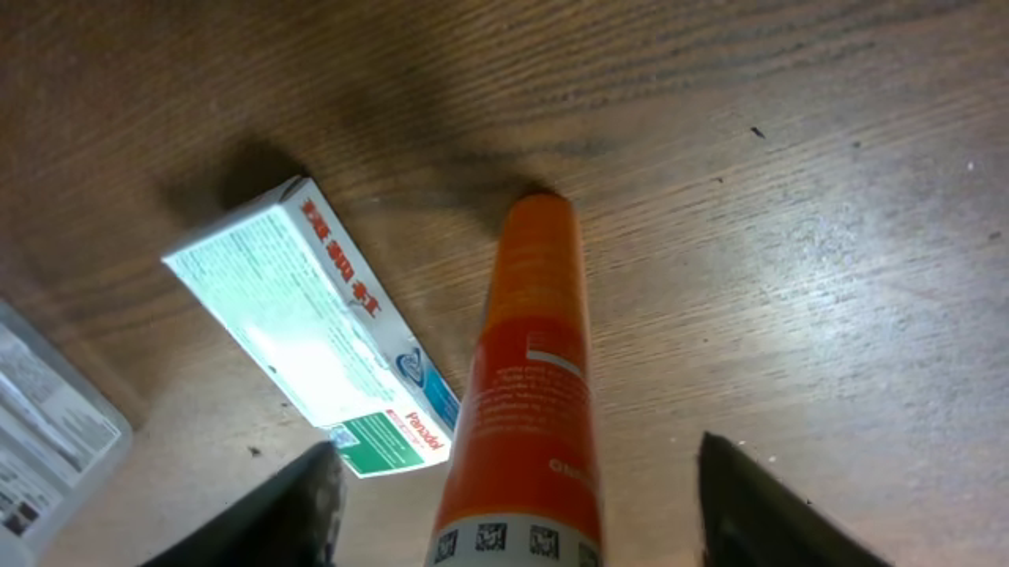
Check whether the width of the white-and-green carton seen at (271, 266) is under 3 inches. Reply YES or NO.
YES
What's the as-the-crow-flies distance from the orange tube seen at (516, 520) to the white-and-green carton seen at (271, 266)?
The distance is about 5.1 inches.
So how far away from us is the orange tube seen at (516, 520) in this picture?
Around 2.7 inches.
